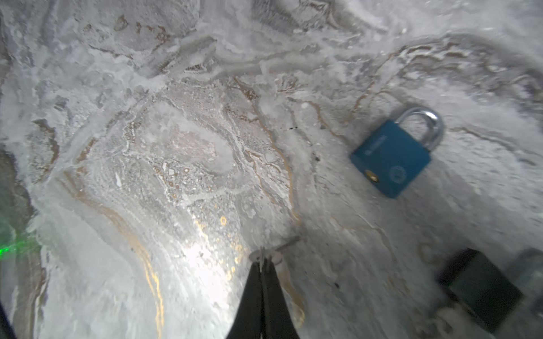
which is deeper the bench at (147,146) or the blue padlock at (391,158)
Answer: the bench
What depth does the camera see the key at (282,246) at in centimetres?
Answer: 13.0 cm
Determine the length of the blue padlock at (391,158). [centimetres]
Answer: 7.2 cm
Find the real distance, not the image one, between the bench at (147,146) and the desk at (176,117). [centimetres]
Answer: 3.1 cm
